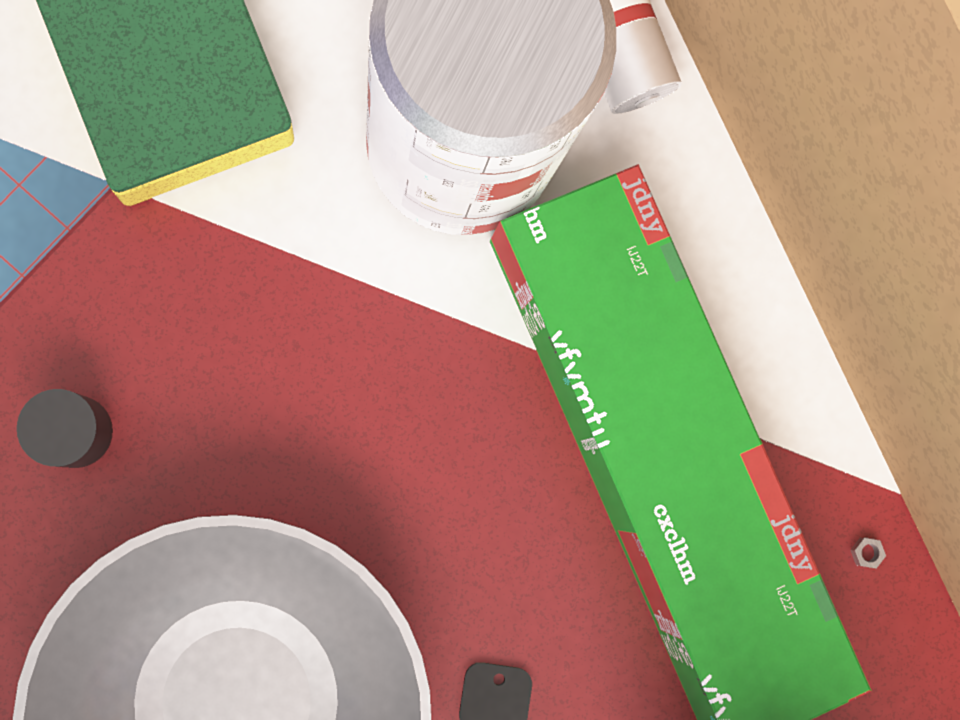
(1) What's nearer the camera in this picture, the can near <480, 102> or pixel <152, 683>?
Solution: The can near <480, 102>
(2) How far is the cylinder near <64, 429> from where the picture was taken?
Solution: 17.2 inches
(3) How far would I have to move to get from the cylinder near <64, 429> to the battery near <639, 59> in a straight line?
Solution: 8.8 inches
(4) What depth would a depth sensor at the camera report for the battery near <639, 59>?
Solution: 18.4 inches
(5) Pixel <839, 283> closer than 11 inches to the lens? (yes/no)
Solution: No
(6) Given 7 inches, is the box near <676, 455> nearer the camera than that? (yes/no)
Solution: No
(7) Compute the depth of pixel <703, 627> in camera coordinates.
Solution: 17.3 inches
